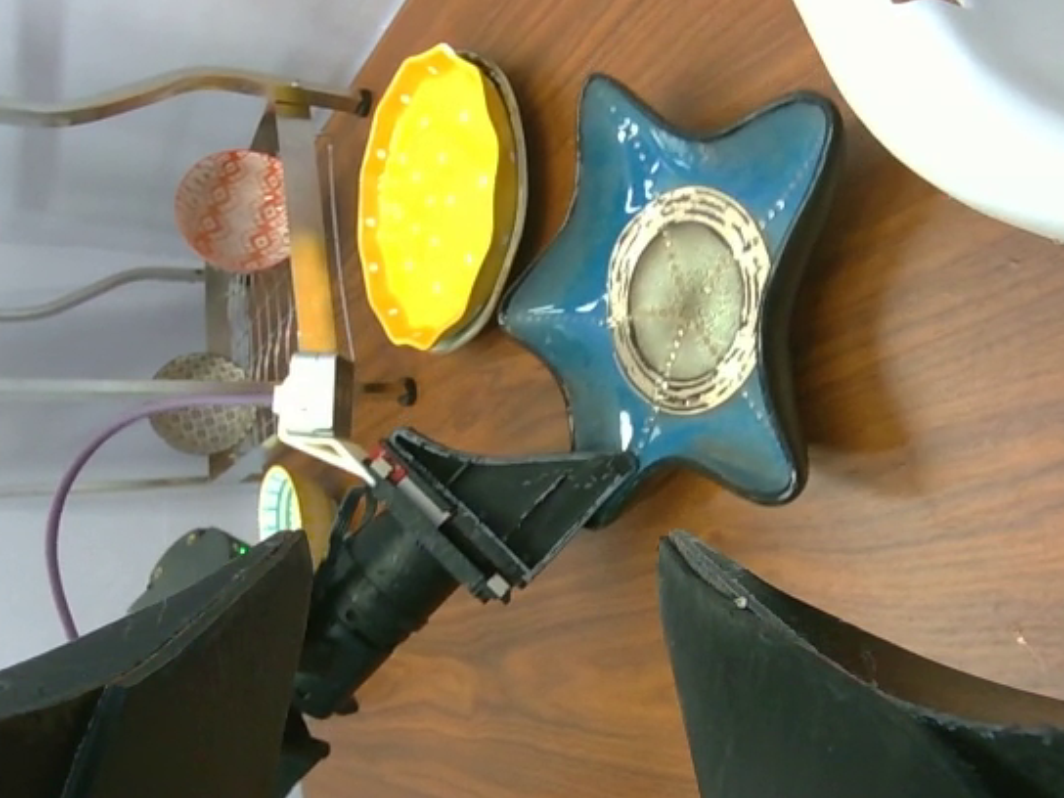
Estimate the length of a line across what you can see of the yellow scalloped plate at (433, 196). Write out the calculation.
True span ≈ 19.2 cm
Opposite edges: (443, 44), (443, 351)
Span in pixels = 351 - 44 = 307 px
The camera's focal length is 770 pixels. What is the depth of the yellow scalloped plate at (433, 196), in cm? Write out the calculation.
Depth = focal length · true span / span in pixels = 770 · 19.2 / 307 = 48.2 cm
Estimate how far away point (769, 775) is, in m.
0.09
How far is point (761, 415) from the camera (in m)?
0.30
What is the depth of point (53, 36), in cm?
60.1
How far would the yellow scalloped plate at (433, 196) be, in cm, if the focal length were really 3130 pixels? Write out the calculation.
Depth = focal length · true span / span in pixels = 3130 · 19.2 / 307 = 195.8 cm
